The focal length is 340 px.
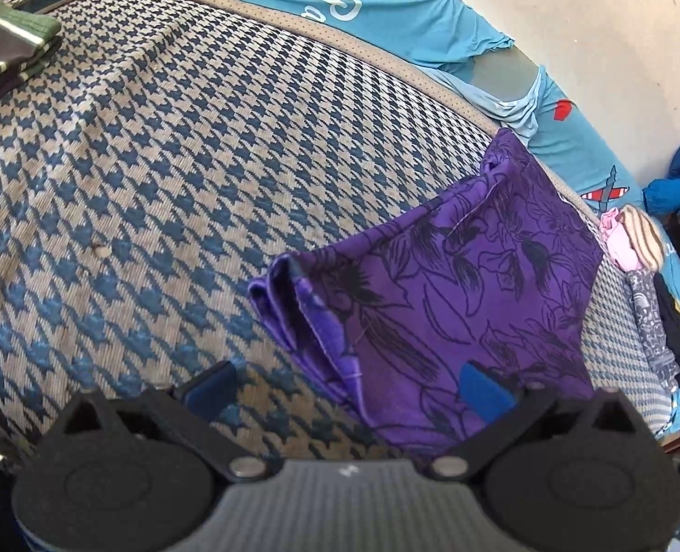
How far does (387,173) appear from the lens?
0.31 meters

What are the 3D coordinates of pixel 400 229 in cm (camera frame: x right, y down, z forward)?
(4.5, -3.5, 24.8)

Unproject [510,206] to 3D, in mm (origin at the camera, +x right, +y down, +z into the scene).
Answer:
(185, -77, 337)

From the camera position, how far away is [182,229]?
0.584 ft

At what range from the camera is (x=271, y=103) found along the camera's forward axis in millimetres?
284

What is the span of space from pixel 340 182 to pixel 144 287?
17.8cm

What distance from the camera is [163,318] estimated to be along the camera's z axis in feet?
0.49

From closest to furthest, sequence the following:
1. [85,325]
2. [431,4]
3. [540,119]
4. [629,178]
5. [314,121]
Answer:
1. [85,325]
2. [314,121]
3. [431,4]
4. [540,119]
5. [629,178]

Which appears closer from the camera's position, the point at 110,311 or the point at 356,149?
the point at 110,311

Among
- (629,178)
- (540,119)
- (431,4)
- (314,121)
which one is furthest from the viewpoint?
(629,178)

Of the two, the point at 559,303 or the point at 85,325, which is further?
the point at 559,303

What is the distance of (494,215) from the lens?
32.2cm

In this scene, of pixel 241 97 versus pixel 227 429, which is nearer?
pixel 227 429

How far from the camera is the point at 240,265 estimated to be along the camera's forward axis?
7.29 inches

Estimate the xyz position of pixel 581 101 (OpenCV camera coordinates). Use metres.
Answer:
(0.568, -0.421, 0.583)

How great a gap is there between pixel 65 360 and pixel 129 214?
3.44 inches

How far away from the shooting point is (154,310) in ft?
0.49

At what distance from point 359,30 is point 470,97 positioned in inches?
8.57

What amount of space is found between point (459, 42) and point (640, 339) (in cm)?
67.6

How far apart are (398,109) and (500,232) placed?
20.0 centimetres

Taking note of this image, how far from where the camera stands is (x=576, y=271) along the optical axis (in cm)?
34.5

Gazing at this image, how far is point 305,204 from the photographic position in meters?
0.24

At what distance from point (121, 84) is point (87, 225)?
14.1cm
